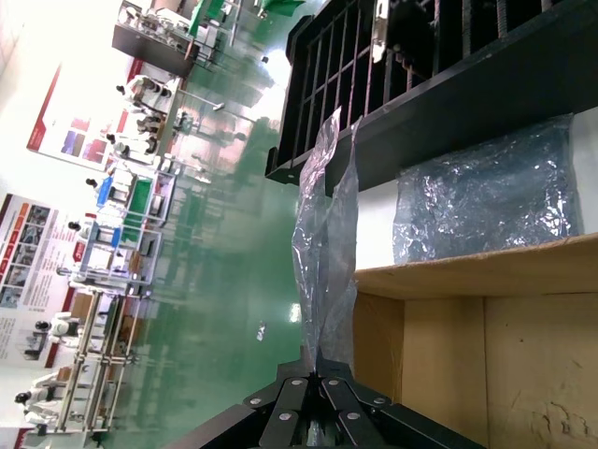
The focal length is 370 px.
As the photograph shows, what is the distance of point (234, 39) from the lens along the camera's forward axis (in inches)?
224.21

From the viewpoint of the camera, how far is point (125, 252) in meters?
6.520

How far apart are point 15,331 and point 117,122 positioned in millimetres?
4223

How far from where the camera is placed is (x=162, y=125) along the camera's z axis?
181.40 inches

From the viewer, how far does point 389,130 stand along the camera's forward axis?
1.544ft

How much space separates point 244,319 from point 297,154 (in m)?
2.512

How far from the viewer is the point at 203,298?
395.6cm

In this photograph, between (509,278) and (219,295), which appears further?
(219,295)

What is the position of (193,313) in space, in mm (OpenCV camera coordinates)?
(-1150, 1019, 4100)

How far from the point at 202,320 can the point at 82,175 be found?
4.832 m

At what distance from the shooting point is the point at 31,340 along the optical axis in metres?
6.427

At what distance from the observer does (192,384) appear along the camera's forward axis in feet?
11.682

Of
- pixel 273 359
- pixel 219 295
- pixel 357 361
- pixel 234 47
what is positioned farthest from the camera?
pixel 234 47

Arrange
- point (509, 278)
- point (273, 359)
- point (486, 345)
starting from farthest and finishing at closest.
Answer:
point (273, 359)
point (486, 345)
point (509, 278)

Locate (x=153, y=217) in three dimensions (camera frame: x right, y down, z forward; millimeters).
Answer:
(-2494, -91, 6389)

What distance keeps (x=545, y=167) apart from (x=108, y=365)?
6914mm

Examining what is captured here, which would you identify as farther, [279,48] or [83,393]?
[83,393]

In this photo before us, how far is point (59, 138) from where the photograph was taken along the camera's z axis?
6.846m

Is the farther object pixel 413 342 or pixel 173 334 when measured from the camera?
pixel 173 334

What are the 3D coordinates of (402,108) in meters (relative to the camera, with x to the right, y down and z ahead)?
(0.122, -0.132, 0.421)

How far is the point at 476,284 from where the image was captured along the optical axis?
364mm

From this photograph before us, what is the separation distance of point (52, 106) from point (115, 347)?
15.071ft

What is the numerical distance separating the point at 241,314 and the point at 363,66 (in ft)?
8.888
